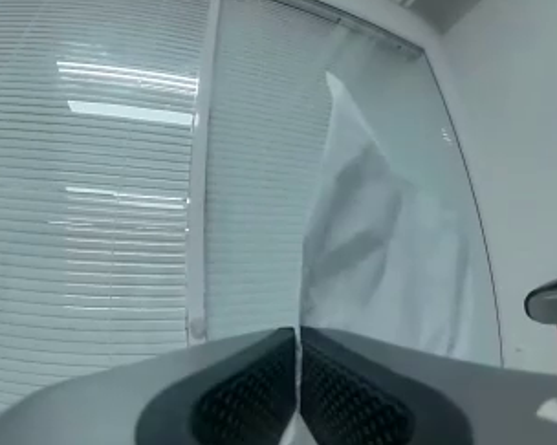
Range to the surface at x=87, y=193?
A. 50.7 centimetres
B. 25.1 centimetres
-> A.
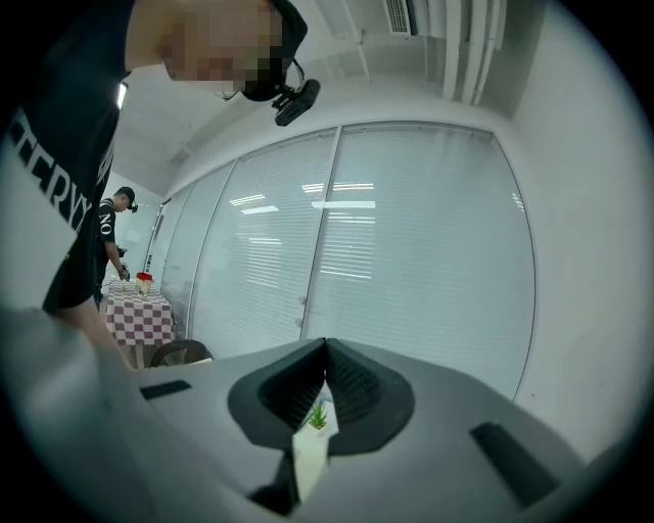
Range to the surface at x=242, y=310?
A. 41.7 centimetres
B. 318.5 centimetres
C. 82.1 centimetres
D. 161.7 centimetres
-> C.
